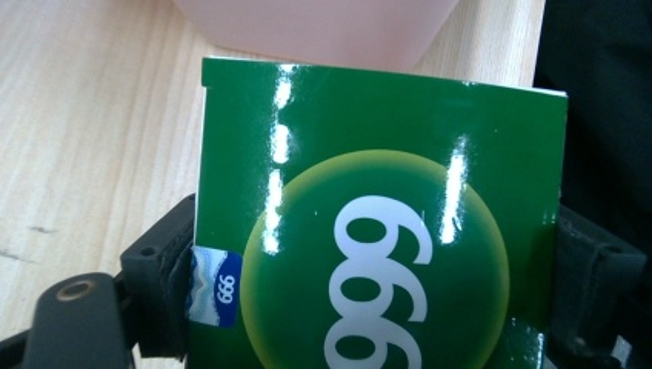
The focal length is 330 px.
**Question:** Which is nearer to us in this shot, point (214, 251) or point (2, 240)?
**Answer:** point (214, 251)

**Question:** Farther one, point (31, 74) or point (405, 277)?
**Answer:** point (31, 74)

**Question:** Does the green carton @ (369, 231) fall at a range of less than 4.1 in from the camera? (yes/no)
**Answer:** yes

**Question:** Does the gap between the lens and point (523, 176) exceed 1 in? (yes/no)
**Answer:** yes

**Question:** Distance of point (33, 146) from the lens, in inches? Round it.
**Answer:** 9 in

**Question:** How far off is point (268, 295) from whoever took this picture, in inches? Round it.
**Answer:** 3 in

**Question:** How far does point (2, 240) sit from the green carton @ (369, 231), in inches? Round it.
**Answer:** 10 in

